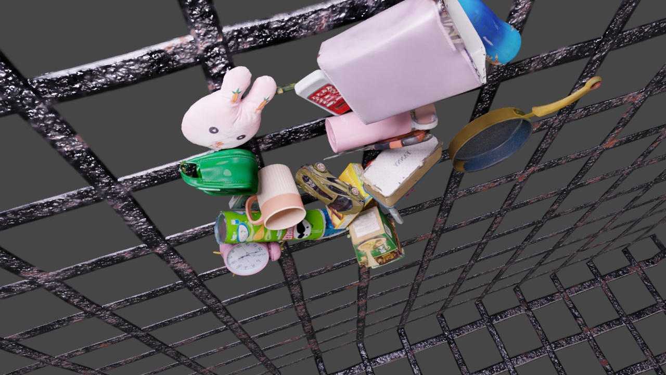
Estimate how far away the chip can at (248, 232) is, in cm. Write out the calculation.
Edge pixels: (214, 228), (325, 223)
Actual size across the line of sight ≈ 24.2 cm
Size in the image = √((325 − 214)² + (228 − 223)²) = 111 px
Focal length ≈ 480 px
Depth = focal length × actual size ÷ size in the image = 480 × 24.2 ÷ 111 = 104.6 cm
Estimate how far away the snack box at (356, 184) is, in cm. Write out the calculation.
Edge pixels: (359, 164), (339, 229)
Actual size across the line of sight ≈ 15.2 cm
Size in the image = √((359 − 339)² + (229 − 164)²) = 68 px
Depth = focal length × actual size ÷ size in the image = 480 × 15.2 ÷ 68 = 107.3 cm
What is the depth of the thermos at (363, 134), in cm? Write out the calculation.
Edge pixels: (327, 136), (436, 110)
Actual size across the line of sight ≈ 20.3 cm
Size in the image = √((436 − 327)² + (136 − 110)²) = 112 px
Depth = focal length × actual size ÷ size in the image = 480 × 20.3 ÷ 112 = 87.0 cm
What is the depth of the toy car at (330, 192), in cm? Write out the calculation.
Edge pixels: (300, 168), (360, 211)
Actual size across the line of sight ≈ 15.4 cm
Size in the image = √((360 − 300)² + (211 − 168)²) = 74 px
Depth = focal length × actual size ÷ size in the image = 480 × 15.4 ÷ 74 = 99.9 cm
